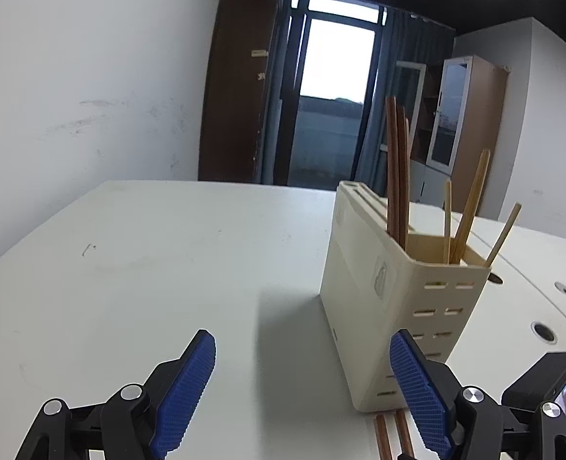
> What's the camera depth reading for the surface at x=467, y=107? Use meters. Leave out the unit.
1.85
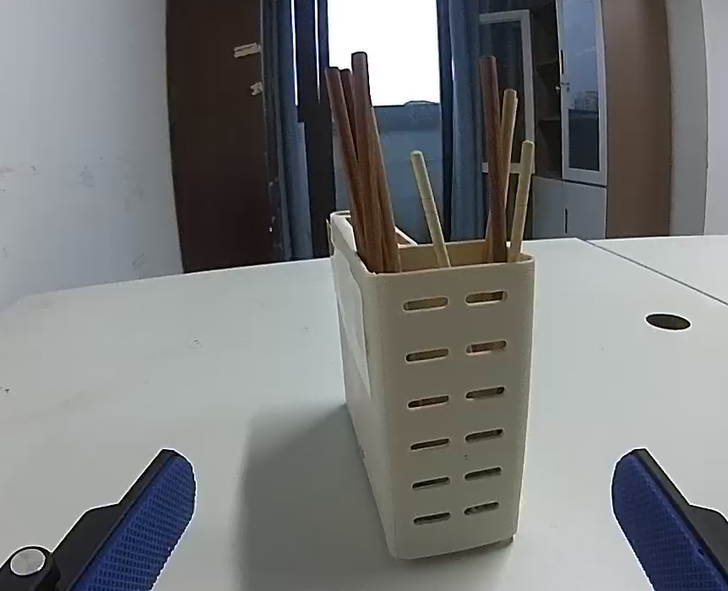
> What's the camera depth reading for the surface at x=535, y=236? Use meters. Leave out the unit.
3.00
